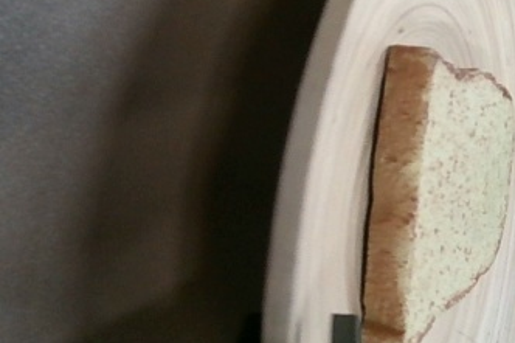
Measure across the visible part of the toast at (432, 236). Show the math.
Actual span ≈ 11.0 cm
Edges: (422, 339), (451, 65)
Apparent span = √((451 − 422)² + (339 − 65)²) = 276 px
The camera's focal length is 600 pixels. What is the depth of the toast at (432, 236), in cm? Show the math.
Distance = focal length × actual span ÷ apparent span = 600 × 11.0 ÷ 276 = 23.9 cm
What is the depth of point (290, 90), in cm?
20.2
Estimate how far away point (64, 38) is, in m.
0.125
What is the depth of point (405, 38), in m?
0.234
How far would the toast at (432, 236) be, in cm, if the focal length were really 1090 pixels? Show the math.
Distance = focal length × actual span ÷ apparent span = 1090 × 11.0 ÷ 276 = 43.4 cm
